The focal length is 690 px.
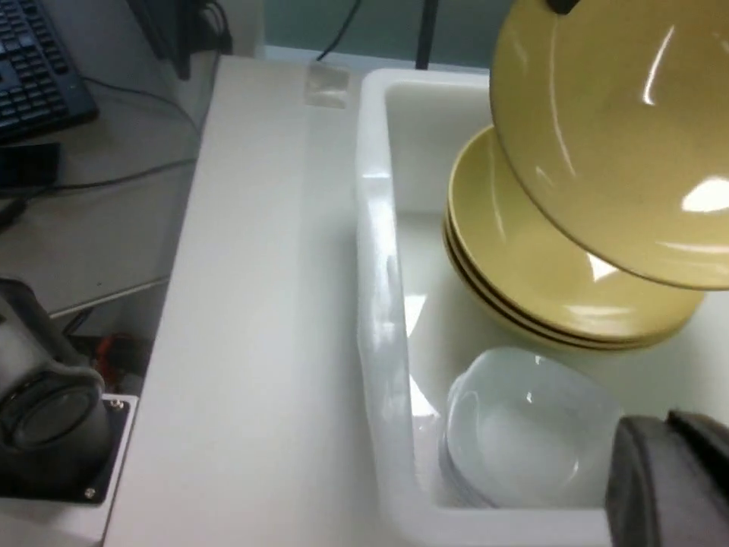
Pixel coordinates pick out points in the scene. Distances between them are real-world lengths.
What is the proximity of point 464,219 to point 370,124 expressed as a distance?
0.106m

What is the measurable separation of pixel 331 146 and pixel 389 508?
0.458m

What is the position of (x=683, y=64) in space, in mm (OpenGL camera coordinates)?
(213, 140, -452)

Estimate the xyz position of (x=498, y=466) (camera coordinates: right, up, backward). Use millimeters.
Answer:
(91, -132, -462)

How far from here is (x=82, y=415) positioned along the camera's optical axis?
0.444 meters

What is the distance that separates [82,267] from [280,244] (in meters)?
0.242

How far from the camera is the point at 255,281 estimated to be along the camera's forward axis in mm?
612

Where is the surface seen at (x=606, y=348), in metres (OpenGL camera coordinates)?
(0.173, -0.054, -0.482)

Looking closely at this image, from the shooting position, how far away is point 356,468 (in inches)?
20.01

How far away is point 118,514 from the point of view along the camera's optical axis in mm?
485

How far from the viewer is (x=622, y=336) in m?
0.477

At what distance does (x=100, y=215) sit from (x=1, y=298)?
395 millimetres

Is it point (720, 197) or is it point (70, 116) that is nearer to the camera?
point (720, 197)

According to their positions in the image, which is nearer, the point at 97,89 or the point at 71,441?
the point at 71,441

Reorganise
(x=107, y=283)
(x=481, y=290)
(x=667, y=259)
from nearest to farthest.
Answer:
1. (x=667, y=259)
2. (x=481, y=290)
3. (x=107, y=283)

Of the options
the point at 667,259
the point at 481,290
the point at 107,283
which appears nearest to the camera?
the point at 667,259

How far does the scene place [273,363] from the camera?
0.562 metres

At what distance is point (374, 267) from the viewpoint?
46.7 centimetres

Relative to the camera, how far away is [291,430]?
52.6 centimetres

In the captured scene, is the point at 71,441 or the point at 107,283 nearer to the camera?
the point at 71,441

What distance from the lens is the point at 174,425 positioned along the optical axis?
1.727ft

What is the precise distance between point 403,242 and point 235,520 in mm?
286

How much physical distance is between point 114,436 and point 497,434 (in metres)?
0.276
